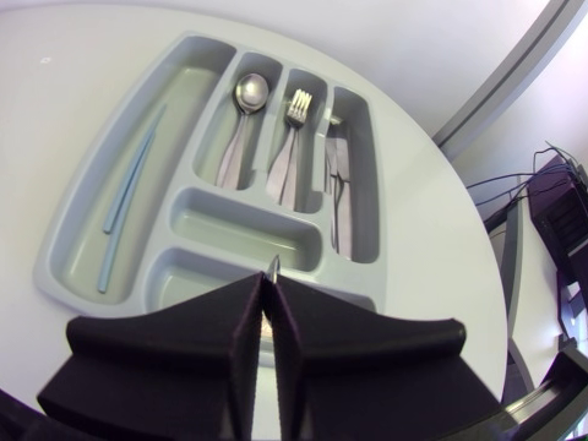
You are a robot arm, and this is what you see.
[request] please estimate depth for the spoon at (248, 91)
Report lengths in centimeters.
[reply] About 33.0 cm from the camera.
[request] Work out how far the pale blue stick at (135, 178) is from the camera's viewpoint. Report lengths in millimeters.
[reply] Close to 230 mm.
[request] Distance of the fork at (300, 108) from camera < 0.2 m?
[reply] no
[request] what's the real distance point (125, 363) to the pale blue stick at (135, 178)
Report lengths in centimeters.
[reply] 23.8 cm or so.
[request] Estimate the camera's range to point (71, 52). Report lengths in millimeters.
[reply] About 272 mm from the camera.
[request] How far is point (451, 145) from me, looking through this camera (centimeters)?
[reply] The depth is 52.8 cm.
